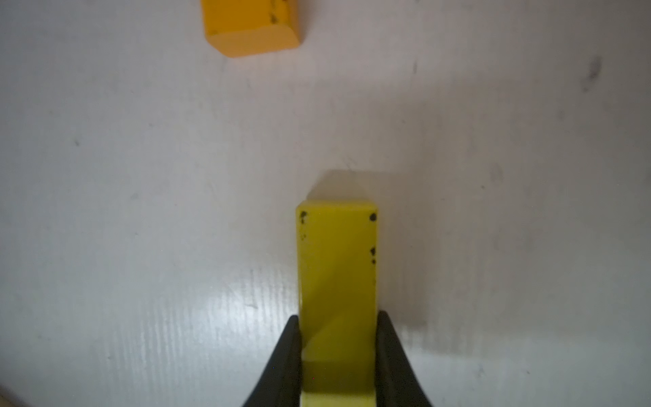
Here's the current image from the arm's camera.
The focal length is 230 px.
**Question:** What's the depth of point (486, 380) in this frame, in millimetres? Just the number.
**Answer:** 99

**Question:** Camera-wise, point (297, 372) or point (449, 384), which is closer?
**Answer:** point (297, 372)

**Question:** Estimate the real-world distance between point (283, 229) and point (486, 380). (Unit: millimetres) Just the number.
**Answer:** 107

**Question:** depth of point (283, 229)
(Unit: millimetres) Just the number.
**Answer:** 96

